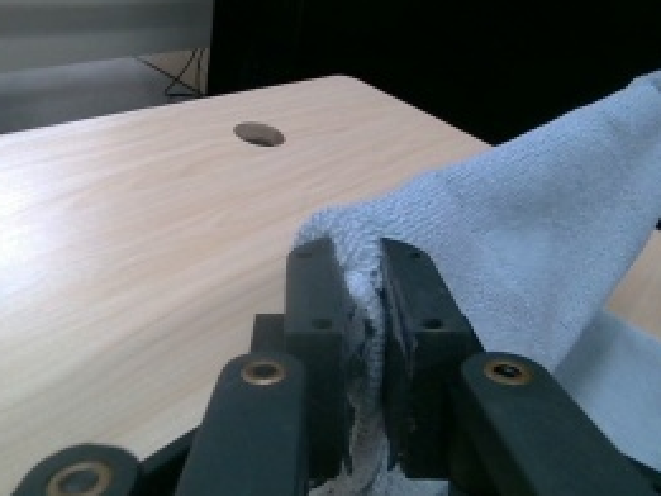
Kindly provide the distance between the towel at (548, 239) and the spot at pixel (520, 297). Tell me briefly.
Straight line: 0.037 meters.
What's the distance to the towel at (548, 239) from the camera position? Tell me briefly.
Depth: 0.213 meters.
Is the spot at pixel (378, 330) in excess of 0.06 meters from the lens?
yep
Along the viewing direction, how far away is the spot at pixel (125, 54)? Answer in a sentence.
That's 1.733 meters.
